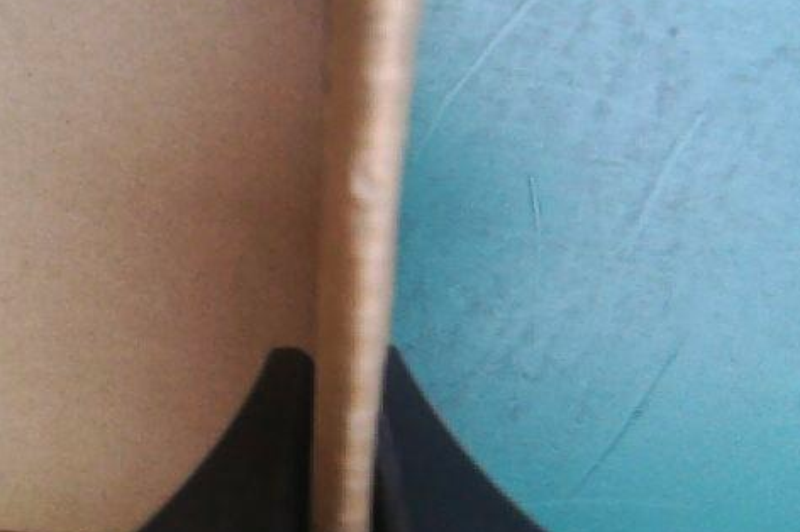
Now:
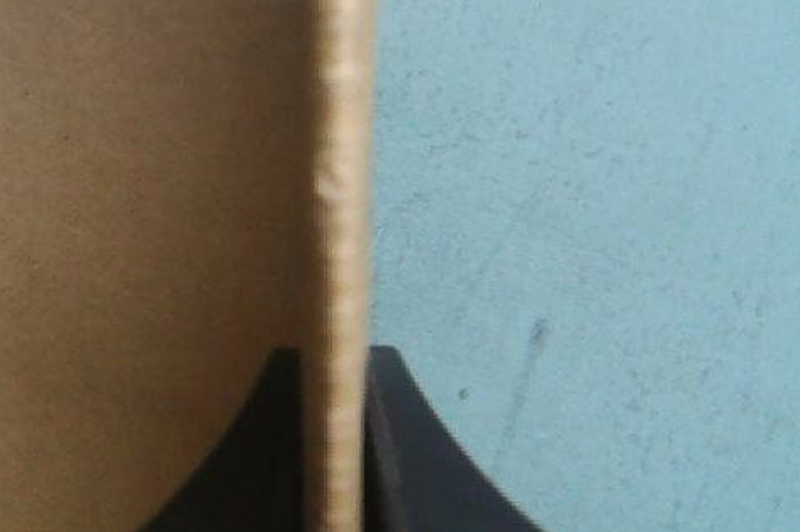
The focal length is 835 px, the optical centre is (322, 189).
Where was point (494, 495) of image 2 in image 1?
on the gripper
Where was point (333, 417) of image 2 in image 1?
moved
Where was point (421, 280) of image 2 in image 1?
[762, 213]
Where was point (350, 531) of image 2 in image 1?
moved
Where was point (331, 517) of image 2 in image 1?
moved
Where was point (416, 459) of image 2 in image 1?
on the gripper
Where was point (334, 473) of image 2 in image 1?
moved
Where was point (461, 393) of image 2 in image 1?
out of view
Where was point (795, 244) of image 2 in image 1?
out of view
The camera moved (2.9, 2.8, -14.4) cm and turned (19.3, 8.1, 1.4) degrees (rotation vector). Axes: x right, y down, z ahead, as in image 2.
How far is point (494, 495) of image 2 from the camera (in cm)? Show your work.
Same point in image 1: it moves with the camera, so can't triangulate
Depth ~ 8.2 cm
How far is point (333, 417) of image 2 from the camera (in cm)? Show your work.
Same point in image 1: it moved, so can't triangulate
Depth ~ 8.6 cm
